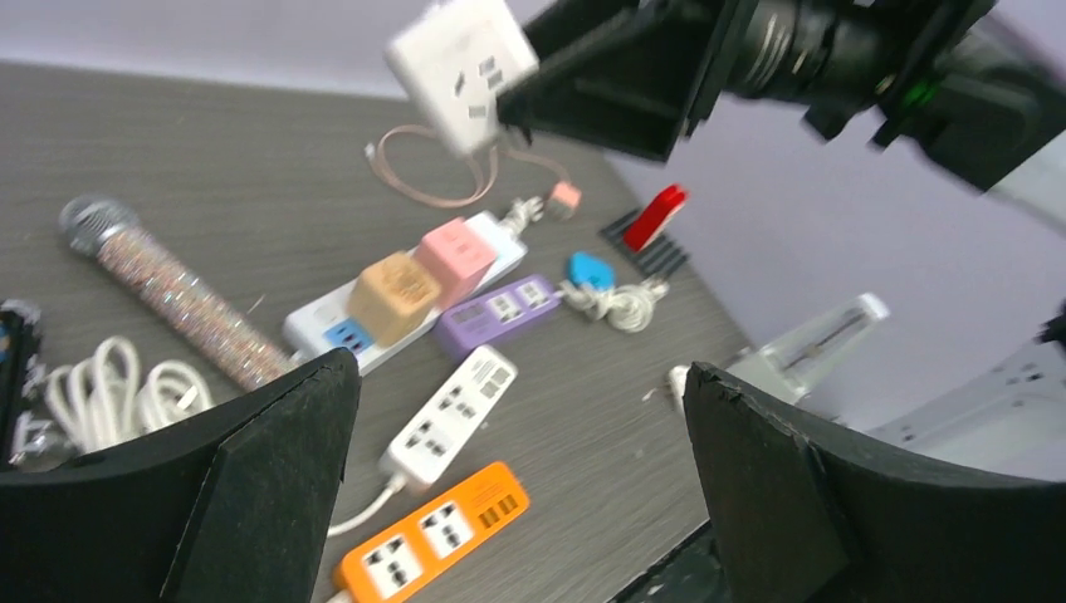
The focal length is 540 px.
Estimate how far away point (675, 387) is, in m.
0.69
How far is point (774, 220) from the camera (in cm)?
85.0
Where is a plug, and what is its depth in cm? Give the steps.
Location: (460, 53)
Edge pixels: (418, 106), (522, 31)
Apparent size = √((522 - 418)² + (106 - 31)²) = 128 px
Physical size ≈ 5.5 cm
Depth = focal length × physical size / apparent size = 540 × 5.5 / 128 = 23.2 cm
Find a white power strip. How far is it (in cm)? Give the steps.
Location: (428, 445)
Edge pixels: (428, 402), (471, 435)
Apparent size = √((471 - 428)² + (435 - 402)²) = 54 px
Physical size ≈ 4.8 cm
Depth = focal length × physical size / apparent size = 540 × 4.8 / 54 = 48.0 cm
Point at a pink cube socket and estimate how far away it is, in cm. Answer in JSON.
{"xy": [453, 254], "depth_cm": 52.5}
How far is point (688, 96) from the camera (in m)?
0.23
